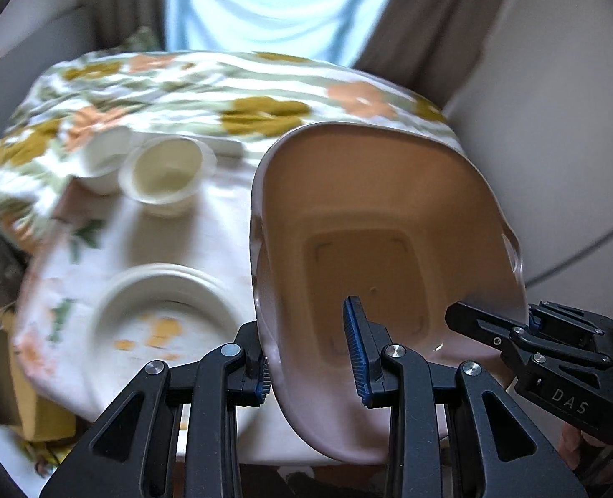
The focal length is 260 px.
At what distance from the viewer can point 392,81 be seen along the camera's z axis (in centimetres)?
107.4

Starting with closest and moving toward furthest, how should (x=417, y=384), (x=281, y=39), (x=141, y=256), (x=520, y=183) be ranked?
(x=417, y=384), (x=141, y=256), (x=520, y=183), (x=281, y=39)

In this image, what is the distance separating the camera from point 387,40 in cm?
87.6

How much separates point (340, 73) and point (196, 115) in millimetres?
686

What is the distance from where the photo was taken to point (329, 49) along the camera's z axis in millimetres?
1049

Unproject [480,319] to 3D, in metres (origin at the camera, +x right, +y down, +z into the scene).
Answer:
(0.106, 0.044, 0.128)

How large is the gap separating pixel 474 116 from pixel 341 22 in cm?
80.0

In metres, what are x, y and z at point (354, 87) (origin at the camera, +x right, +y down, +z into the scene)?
(0.205, -0.704, 0.946)

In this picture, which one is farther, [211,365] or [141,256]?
[141,256]

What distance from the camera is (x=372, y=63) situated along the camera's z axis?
1.01 metres

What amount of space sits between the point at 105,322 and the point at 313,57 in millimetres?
1449

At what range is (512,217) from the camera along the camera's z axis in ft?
2.29

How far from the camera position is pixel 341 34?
96.5cm

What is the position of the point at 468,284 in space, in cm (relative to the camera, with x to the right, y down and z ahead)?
(10.9, 2.5, 14.8)

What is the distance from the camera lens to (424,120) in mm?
990

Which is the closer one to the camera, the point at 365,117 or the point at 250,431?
the point at 250,431

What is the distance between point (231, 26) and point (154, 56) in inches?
16.86

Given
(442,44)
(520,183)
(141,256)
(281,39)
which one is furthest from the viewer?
(281,39)

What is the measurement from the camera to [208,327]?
0.25 meters

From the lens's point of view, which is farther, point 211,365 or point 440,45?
point 440,45

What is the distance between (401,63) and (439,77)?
0.21 m

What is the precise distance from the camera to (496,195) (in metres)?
0.78

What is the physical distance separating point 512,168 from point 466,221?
35.13 inches
